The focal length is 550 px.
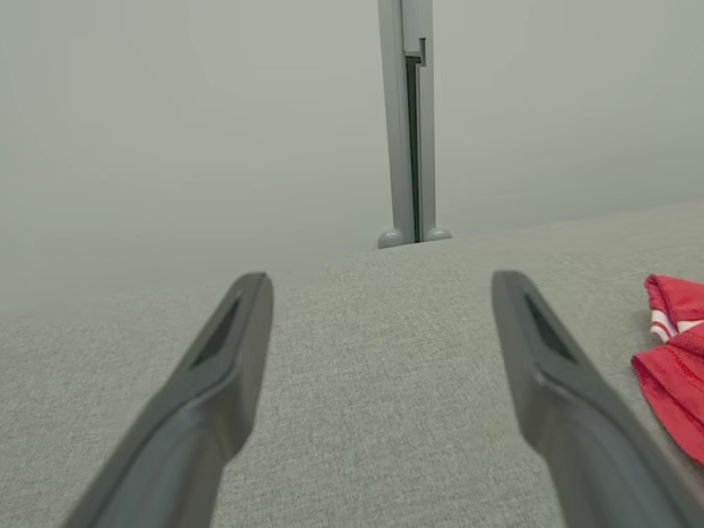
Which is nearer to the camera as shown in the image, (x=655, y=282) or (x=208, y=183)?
(x=655, y=282)

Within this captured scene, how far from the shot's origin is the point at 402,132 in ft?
2.511

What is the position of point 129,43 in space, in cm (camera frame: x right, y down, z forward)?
(-26.8, -26.6, 67.4)

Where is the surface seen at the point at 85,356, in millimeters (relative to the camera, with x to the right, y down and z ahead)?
(-176, 61, 378)

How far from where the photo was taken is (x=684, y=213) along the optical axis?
48.8cm

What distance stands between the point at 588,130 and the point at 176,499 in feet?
2.725

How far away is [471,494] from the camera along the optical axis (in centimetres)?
23.8

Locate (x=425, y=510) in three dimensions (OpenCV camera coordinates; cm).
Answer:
(3.1, 10.5, 23.5)

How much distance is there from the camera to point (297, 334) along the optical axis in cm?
36.6

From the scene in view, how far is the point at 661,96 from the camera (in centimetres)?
76.4

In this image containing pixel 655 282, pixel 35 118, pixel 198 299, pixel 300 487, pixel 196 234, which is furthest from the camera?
pixel 196 234

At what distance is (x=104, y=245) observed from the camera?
0.786 m

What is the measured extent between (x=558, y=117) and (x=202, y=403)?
791 mm

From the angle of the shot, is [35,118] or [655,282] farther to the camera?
[35,118]

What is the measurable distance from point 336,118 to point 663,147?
1.638 feet

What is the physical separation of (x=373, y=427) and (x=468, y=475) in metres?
0.054

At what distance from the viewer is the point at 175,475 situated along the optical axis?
66mm

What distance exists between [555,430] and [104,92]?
0.743 meters

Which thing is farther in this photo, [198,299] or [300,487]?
[198,299]

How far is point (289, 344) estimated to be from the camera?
35.7 cm

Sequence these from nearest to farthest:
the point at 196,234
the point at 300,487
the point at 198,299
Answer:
1. the point at 300,487
2. the point at 198,299
3. the point at 196,234

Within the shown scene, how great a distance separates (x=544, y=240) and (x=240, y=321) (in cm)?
41.6

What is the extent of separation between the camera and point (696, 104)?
0.776 metres
